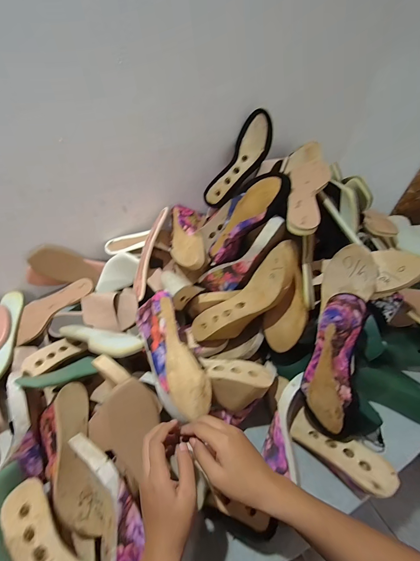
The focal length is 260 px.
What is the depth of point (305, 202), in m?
0.503
